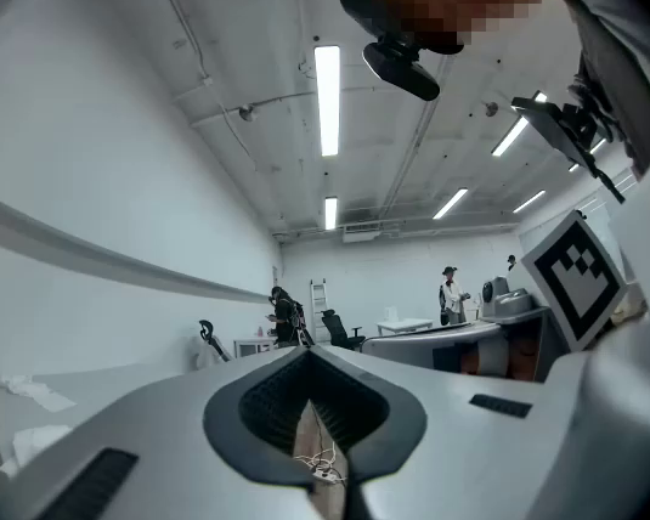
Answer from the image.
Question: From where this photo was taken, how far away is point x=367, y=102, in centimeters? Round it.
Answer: 184

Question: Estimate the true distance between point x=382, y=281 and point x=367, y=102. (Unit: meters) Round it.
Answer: 3.96

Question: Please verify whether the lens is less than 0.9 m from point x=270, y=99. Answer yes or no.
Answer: no

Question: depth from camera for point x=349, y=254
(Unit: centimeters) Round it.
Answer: 499

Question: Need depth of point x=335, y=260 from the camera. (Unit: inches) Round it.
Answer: 195

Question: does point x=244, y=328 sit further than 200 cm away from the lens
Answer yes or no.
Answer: yes

